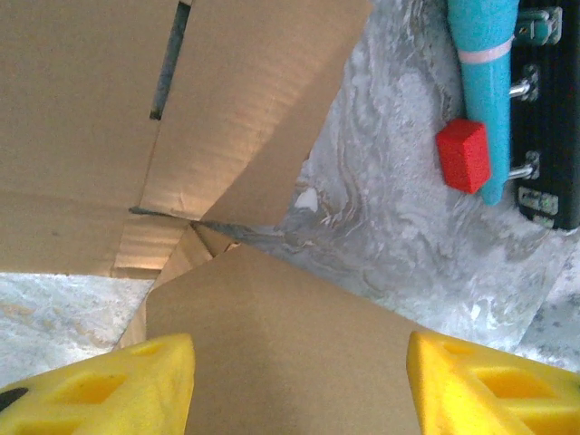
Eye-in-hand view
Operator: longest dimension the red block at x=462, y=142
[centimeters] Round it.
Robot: It's about 7 centimeters long.
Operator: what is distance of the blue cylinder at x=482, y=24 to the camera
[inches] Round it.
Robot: 10 inches.
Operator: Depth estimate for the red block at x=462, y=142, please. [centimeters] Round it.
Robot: Its depth is about 29 centimeters.
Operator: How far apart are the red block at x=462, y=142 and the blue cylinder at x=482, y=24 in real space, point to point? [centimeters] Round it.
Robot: I get 9 centimeters.
